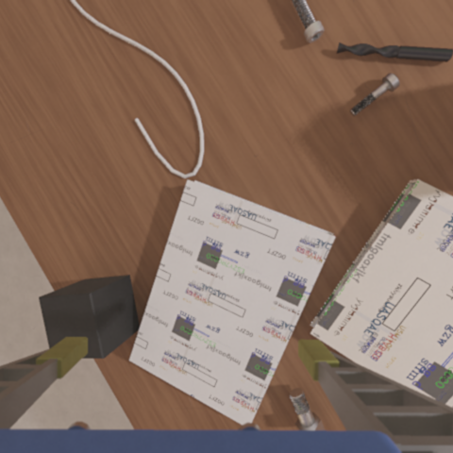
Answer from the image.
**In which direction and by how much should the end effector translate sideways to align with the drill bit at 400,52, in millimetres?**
130 mm to the right

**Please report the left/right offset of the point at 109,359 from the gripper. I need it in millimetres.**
99 mm to the left

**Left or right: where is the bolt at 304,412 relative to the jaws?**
Right

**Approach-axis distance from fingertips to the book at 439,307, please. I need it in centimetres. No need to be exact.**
About 6 cm

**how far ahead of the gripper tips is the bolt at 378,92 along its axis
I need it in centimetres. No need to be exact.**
About 6 cm

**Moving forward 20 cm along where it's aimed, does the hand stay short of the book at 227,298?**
No

